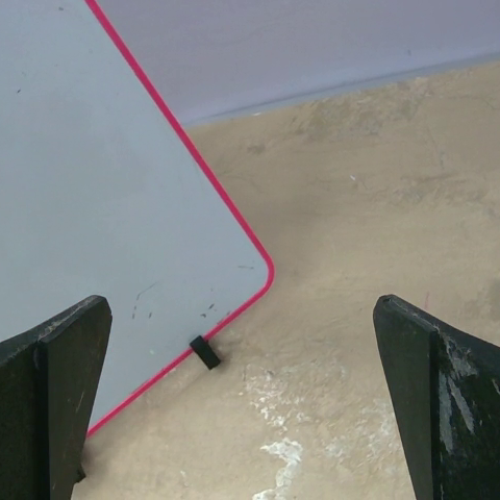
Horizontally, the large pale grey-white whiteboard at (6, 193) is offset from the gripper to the left.
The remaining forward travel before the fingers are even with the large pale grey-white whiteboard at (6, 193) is 17.3 centimetres.
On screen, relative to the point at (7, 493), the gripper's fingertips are higher.
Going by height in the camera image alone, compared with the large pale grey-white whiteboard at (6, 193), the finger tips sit lower.
